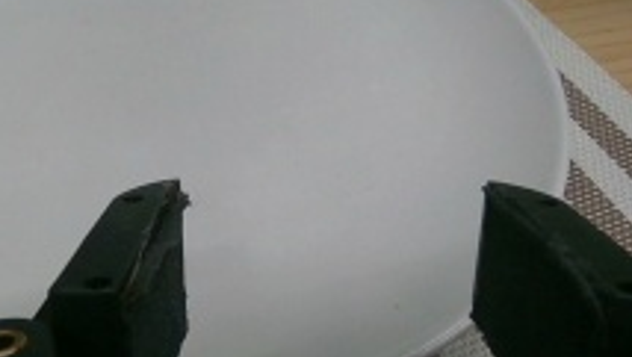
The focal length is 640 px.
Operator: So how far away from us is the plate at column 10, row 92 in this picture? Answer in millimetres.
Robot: 166 millimetres
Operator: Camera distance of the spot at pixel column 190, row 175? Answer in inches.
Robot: 6.1 inches
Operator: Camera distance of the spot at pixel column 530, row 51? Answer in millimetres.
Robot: 185 millimetres
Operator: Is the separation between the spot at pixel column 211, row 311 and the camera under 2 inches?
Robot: Nope
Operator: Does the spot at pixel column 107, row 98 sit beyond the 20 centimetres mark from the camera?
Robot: Nope
